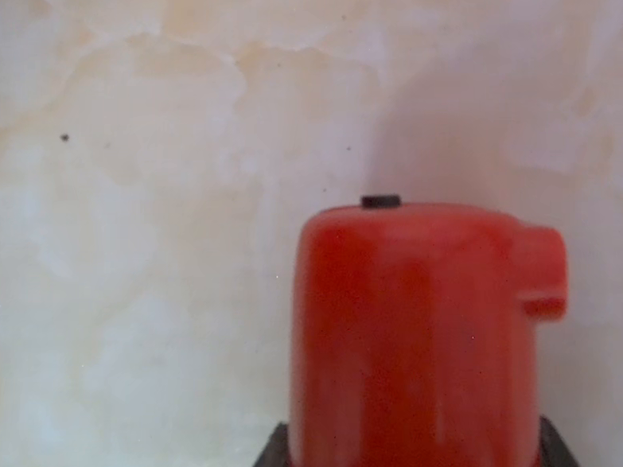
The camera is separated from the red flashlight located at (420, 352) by 69 millimetres.
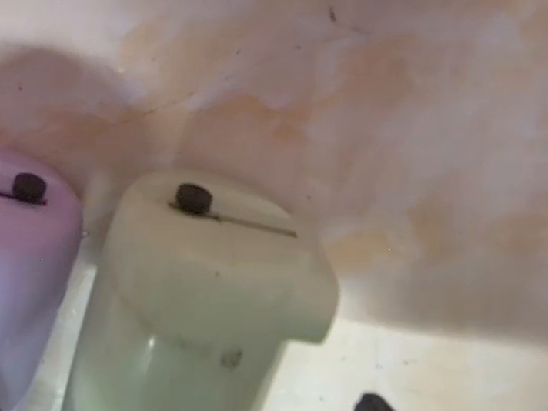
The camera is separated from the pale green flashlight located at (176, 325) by 81 millimetres.
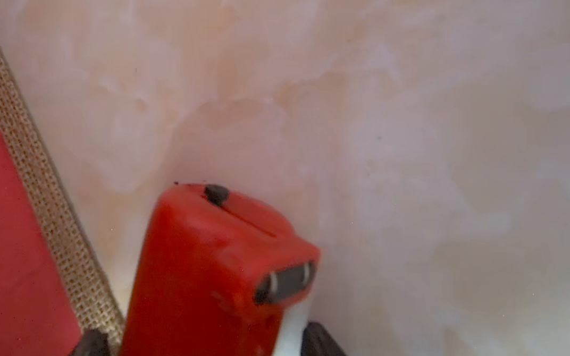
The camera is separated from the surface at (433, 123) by 92 millimetres.
